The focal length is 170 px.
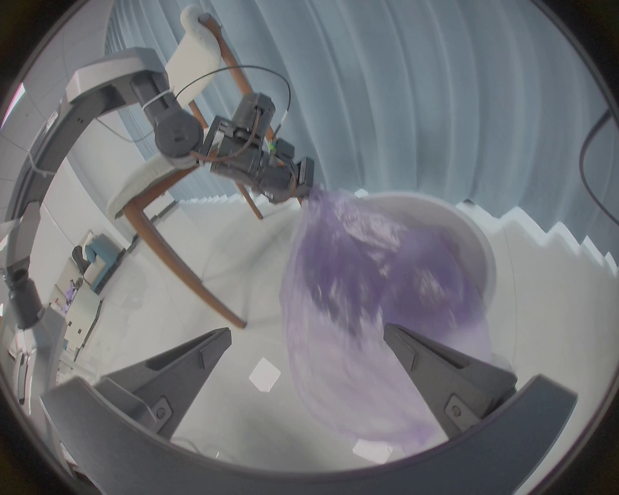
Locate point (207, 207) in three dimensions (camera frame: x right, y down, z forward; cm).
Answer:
(-92.3, -37.6, 137.2)

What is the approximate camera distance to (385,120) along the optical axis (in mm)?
372

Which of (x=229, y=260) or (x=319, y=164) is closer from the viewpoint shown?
(x=319, y=164)

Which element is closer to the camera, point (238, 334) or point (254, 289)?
point (238, 334)

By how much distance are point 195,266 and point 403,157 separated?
101.2cm

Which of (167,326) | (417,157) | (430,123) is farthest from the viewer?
(167,326)

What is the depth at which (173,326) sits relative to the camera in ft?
1.728

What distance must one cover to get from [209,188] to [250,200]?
931mm

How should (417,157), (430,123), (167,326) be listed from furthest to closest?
1. (167,326)
2. (417,157)
3. (430,123)

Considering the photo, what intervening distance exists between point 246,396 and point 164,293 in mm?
725

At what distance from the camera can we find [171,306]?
2.012ft

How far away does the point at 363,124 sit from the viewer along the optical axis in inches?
18.26

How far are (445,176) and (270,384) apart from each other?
720 millimetres

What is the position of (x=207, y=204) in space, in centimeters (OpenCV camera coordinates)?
(-97.2, -42.4, 144.0)

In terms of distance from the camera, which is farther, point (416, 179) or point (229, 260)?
point (229, 260)

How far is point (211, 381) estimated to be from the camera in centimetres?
37.2

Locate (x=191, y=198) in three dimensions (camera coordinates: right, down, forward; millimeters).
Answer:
(-1539, -661, 1874)

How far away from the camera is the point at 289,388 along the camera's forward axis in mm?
302

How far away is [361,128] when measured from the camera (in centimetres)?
47.5

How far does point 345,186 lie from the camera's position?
24.13 inches

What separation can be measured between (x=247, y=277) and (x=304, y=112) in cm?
59.5

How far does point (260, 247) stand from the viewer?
68.9 centimetres

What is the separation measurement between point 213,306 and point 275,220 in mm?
515
